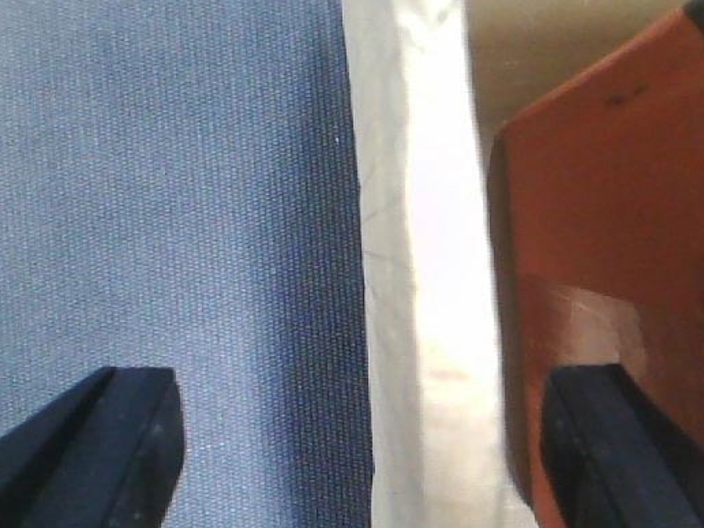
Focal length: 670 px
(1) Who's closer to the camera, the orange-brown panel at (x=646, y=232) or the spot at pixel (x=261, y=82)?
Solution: orange-brown panel at (x=646, y=232)
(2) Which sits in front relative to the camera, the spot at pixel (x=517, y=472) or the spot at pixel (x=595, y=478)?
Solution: spot at pixel (x=595, y=478)
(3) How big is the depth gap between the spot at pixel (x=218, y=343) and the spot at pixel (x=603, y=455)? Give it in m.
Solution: 0.167
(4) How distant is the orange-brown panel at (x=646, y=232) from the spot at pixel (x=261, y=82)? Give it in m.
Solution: 0.161
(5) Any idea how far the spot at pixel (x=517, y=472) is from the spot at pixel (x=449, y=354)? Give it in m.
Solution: 0.201
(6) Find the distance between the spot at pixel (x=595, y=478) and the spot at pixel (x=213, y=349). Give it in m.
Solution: 0.188
